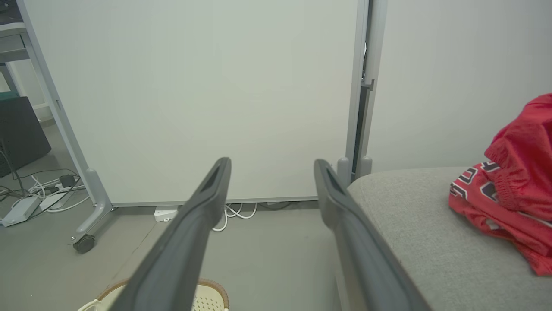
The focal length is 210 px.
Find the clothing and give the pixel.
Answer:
[509, 195]

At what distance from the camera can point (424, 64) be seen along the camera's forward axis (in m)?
0.597

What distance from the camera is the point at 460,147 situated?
70.1 centimetres

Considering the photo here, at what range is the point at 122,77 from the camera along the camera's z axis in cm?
64.0

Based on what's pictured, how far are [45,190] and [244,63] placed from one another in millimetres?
1295

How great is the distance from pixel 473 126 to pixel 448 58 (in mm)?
256

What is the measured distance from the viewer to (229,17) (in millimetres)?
565

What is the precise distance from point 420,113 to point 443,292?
0.598 metres

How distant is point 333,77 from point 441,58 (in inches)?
12.39

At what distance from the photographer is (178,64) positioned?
0.620 meters

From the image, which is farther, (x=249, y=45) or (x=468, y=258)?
(x=249, y=45)

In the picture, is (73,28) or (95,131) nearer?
(73,28)

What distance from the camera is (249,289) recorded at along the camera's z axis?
1.896ft

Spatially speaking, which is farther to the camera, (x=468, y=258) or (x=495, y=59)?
(x=495, y=59)

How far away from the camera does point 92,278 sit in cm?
63.1

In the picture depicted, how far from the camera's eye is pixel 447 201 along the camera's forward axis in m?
0.320

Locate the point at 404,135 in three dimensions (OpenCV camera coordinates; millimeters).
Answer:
(433, -61, 691)

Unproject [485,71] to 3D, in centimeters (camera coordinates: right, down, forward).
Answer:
(63.4, -24.5, 59.7)
